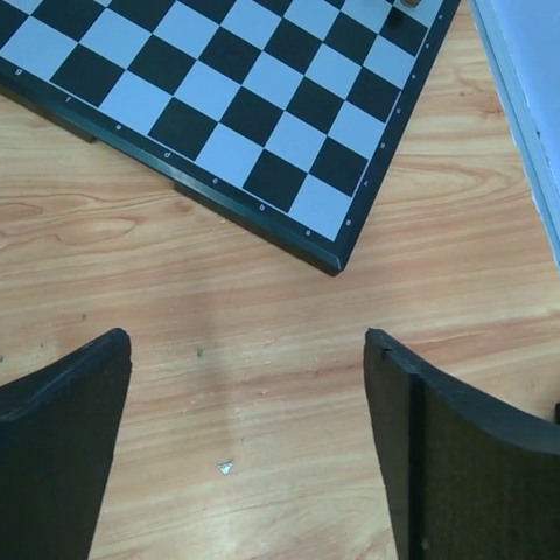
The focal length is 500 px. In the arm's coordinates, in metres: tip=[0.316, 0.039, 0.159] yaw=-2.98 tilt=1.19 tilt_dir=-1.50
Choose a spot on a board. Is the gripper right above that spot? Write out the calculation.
Board: pixel (251, 93)
Where the gripper would land: (197, 387)
Gap right in the image ≈ 0.022 m
Gap up in the image ≈ 0.181 m
Image right, in the arm's axes = (cos(yaw), sin(yaw)) = (cos(-2.98), sin(-2.98)) = (-0.987, -0.161)
Image up, in the arm's axes = (-sin(yaw), cos(yaw)) = (0.161, -0.987)
Move = gap right × image right + gap up × image up = 0.022 × (-0.987, -0.161) + 0.181 × (0.161, -0.987) = (0.007, -0.182) m
New position = tip + move = (0.316, 0.039) + (0.007, -0.182) = (0.323, -0.143) m
Distance to move = √(0.007² + (-0.182)²) = 0.182 m
Lined up (within 0.02 m)? 0.182 ≥ 0.02, so no
